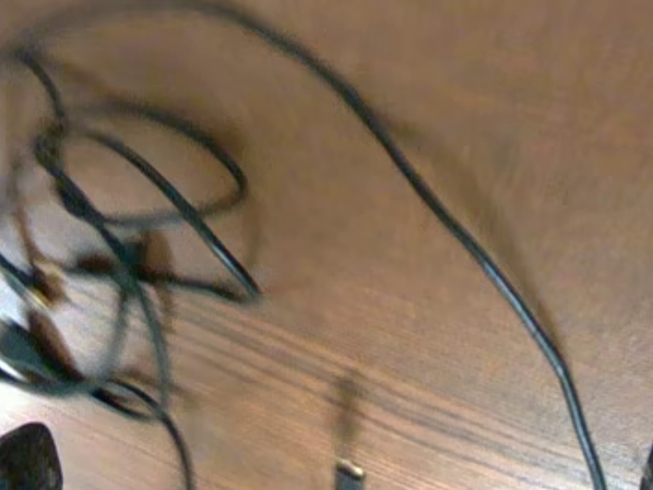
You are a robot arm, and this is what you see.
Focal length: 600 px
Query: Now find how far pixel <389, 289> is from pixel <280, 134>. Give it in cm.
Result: 10.2 cm
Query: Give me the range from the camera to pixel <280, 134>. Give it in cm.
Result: 32.8 cm
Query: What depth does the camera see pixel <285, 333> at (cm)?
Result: 33.5 cm
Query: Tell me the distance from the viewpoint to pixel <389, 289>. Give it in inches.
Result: 12.5 in
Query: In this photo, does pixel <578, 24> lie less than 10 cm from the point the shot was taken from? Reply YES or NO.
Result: NO
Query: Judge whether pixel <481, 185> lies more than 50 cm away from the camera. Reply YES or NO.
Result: NO
